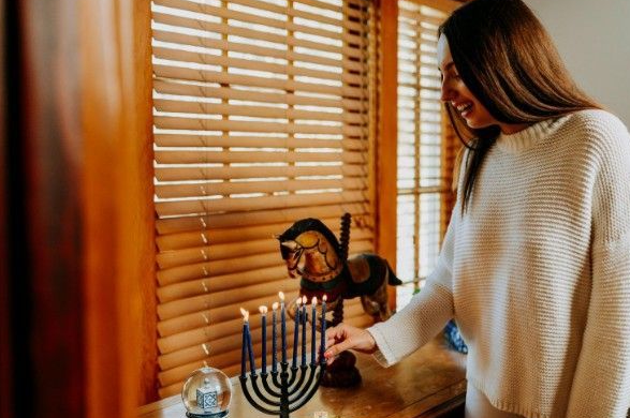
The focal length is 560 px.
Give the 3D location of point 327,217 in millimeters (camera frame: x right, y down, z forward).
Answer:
(42, 26, 1834)

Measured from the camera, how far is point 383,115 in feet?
6.58

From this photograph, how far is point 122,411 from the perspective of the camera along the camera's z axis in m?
0.32

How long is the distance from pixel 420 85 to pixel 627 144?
1.18 m

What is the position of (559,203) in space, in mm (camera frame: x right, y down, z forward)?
(501, -12, 1140)

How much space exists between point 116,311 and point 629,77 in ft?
7.32

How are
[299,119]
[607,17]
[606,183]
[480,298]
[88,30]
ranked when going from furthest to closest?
[607,17], [299,119], [480,298], [606,183], [88,30]

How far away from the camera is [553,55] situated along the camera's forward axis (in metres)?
1.22

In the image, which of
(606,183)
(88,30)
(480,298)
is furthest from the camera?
(480,298)

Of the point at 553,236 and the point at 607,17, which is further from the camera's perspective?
the point at 607,17

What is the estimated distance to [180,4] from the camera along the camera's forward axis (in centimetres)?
143

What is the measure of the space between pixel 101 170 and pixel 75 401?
0.13 meters

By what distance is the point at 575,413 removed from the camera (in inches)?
44.0

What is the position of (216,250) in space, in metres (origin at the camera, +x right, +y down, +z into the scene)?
(-0.28, 0.12, 1.56)

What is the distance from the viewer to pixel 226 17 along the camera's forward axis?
1.52m

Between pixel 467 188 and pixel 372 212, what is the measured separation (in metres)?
0.64

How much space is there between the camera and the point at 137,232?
137 centimetres

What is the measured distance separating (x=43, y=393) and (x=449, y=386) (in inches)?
57.4

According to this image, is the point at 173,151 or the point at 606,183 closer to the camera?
the point at 606,183

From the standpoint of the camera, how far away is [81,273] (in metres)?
0.30

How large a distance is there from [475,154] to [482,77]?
26cm

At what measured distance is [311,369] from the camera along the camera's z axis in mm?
1263

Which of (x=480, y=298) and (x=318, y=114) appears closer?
(x=480, y=298)
